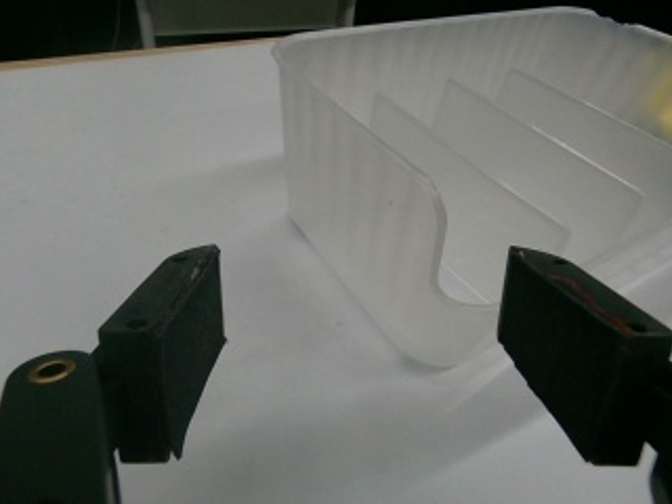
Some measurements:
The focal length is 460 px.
Operator: Camera-to-spot at pixel (400,160) range, in m?
Robot: Its depth is about 0.153 m.
Operator: What's the distance from my viewpoint to the spot at pixel (5,225), in m?
Robot: Depth: 0.229 m.
Operator: The spot at pixel (208,238) vs the spot at pixel (402,196): is the first one nearer the camera? Write 1 for yes and 0 for no.
Robot: 0
Operator: Less than 0.3 m between the lens and the spot at pixel (215,421)? Write 1 for yes and 0 for no.
Robot: 1
Operator: depth from camera for the spot at pixel (139,217)
Answer in m.
Robot: Estimated at 0.245 m.
